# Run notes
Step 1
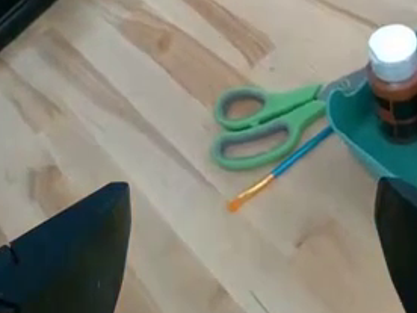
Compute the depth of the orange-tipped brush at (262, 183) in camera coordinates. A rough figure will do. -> About 15 inches.
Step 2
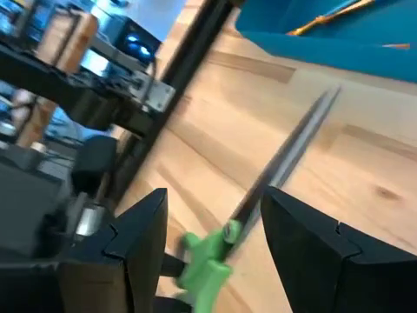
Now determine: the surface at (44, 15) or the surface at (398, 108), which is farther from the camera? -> The surface at (44, 15).
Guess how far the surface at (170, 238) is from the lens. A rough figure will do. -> About 16 inches.
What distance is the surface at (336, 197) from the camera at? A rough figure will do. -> About 11 inches.
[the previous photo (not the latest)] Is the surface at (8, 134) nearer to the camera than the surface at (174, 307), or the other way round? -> The surface at (174, 307).
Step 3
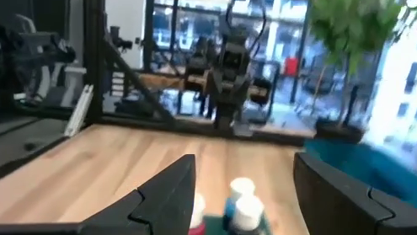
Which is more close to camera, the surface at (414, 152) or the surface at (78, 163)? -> The surface at (78, 163).
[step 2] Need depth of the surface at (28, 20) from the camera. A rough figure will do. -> About 90 inches.
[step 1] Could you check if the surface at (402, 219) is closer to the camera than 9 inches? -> Yes.
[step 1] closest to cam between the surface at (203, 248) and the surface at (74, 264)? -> The surface at (74, 264).
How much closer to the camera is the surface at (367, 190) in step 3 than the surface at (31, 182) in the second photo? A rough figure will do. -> 2 inches.
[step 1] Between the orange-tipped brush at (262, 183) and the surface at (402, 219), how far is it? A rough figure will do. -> About 11 inches.
